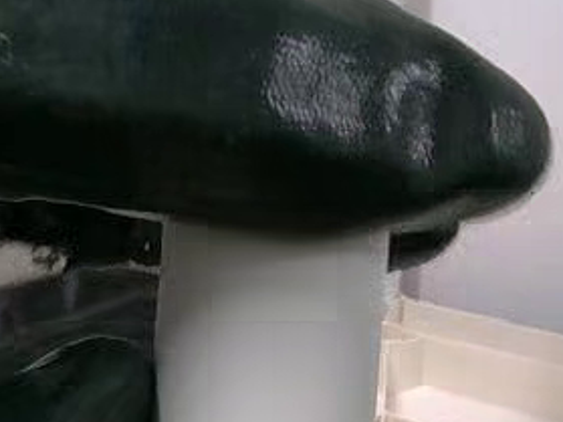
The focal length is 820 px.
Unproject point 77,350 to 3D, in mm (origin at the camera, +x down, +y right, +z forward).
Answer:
(15, -21, 86)

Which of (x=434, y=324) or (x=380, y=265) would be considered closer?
(x=380, y=265)

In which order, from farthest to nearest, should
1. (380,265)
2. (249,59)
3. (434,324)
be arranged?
(434,324), (380,265), (249,59)

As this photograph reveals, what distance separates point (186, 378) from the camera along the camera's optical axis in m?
0.087

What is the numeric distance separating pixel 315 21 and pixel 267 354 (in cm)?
3.5

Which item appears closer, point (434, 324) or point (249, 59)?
point (249, 59)

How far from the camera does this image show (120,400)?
0.267 feet

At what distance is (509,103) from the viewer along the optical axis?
76 millimetres

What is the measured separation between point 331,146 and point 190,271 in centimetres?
2.6

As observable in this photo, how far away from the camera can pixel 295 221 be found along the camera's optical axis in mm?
72

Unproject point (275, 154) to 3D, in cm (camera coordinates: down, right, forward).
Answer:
(-0.4, 0.0, 6.5)

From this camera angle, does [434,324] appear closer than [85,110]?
No

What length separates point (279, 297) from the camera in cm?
8.2

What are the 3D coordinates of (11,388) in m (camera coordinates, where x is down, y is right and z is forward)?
(0.016, -0.025, 0.075)

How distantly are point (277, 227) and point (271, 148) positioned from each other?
0.039 ft

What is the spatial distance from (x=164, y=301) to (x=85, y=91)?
0.029m

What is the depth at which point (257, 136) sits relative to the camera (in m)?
0.065

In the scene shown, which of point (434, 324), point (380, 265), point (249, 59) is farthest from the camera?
point (434, 324)

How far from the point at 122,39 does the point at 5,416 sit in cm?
3.4

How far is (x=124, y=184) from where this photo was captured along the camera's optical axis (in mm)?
70

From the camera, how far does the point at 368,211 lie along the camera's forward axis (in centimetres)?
7.0

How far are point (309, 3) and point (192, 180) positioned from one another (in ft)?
0.057

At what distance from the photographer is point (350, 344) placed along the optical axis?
0.283 ft
